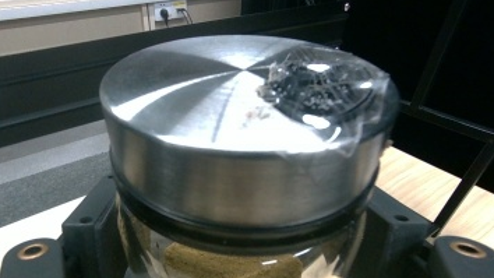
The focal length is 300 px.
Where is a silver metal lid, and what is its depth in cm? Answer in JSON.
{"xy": [249, 118], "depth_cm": 5.5}
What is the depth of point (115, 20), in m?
1.37
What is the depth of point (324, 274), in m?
0.07
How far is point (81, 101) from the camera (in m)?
0.25
